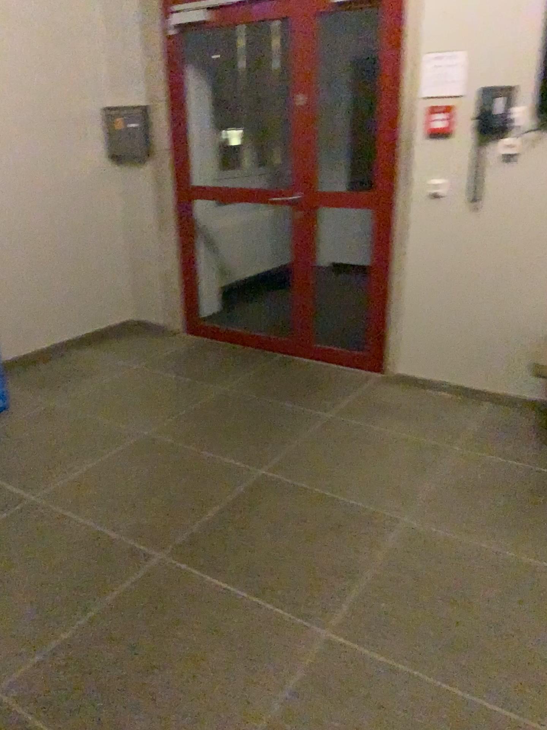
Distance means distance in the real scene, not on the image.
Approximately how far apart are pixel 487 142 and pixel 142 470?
7.63ft

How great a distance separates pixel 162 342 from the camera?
4.41 meters

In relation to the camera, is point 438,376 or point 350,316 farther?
point 350,316

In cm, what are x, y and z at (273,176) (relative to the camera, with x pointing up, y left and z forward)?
(137, -1, 461)

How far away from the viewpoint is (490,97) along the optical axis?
2939 mm

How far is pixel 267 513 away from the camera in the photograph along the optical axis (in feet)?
8.05

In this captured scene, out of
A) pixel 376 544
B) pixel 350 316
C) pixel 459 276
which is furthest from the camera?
pixel 350 316

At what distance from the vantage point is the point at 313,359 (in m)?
3.94

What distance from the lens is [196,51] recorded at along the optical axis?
402cm

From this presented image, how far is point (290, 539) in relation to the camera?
7.53 ft

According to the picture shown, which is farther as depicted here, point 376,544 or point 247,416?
point 247,416

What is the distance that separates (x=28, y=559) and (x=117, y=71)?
326cm

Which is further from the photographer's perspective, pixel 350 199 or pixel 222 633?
pixel 350 199

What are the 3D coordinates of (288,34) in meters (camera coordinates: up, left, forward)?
(1.87, -0.09, 3.50)

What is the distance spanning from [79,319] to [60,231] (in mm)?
643

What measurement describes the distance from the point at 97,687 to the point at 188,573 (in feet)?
1.65

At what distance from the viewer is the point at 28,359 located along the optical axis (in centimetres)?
411

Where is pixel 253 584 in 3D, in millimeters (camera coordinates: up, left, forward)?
(-777, 64, 2064)

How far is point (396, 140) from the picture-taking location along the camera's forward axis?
3.32 metres

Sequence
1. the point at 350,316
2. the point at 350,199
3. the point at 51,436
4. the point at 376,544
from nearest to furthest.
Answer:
the point at 376,544
the point at 51,436
the point at 350,199
the point at 350,316

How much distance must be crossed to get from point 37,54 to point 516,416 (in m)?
3.59

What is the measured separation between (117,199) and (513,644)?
3.74 metres

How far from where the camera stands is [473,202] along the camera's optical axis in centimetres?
317
